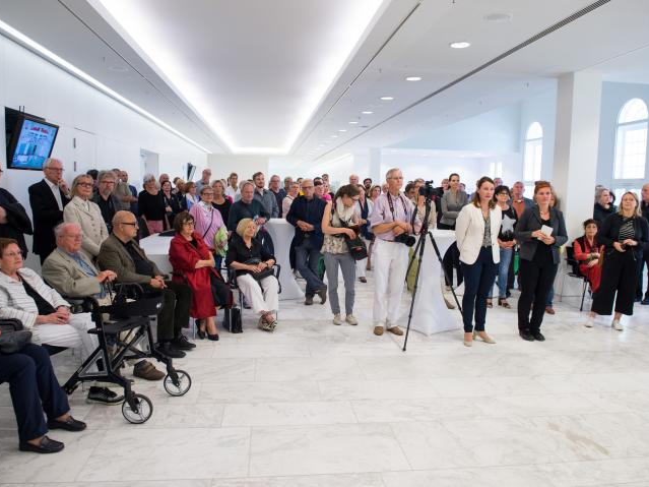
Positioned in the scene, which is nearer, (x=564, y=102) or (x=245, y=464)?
(x=245, y=464)

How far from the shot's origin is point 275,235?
682 cm

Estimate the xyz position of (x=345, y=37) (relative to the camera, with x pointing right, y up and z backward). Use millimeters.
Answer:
(264, 2548, -6566)

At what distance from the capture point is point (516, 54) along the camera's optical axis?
6.17 meters

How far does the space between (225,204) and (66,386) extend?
14.0ft

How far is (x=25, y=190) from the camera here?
700cm

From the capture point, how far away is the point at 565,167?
710 cm

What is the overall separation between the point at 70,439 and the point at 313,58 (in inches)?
239

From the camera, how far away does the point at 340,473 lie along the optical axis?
276cm

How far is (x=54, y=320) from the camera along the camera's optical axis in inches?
132

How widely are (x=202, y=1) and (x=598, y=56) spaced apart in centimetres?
447

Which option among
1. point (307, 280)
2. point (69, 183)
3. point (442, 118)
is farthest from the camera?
point (442, 118)

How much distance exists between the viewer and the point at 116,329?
3.38 meters

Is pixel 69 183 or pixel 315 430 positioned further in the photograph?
pixel 69 183

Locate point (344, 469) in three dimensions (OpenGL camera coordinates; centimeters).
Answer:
(11, -119, -280)

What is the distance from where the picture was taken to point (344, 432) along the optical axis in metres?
3.21

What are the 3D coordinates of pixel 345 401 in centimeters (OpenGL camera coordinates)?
(15, -109, -368)

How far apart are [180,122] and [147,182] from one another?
6.15m

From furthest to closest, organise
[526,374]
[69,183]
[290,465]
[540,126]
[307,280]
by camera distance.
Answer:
[540,126], [69,183], [307,280], [526,374], [290,465]

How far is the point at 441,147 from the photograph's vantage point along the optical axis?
20.3 m

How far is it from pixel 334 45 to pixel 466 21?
233 centimetres

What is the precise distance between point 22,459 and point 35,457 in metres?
0.06

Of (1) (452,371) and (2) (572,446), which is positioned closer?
(2) (572,446)
